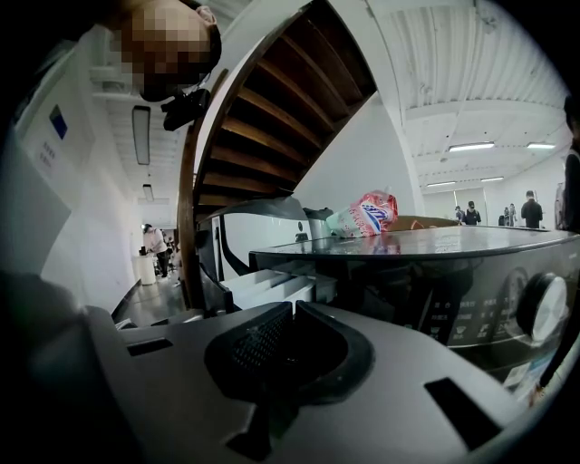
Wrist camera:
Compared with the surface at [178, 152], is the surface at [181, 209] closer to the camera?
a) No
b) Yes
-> b)
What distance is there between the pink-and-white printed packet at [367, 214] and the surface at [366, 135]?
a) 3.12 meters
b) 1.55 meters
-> b)
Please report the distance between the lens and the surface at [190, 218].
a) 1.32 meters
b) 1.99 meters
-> a)
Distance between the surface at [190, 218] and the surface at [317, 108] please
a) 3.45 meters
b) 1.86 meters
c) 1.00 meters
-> b)
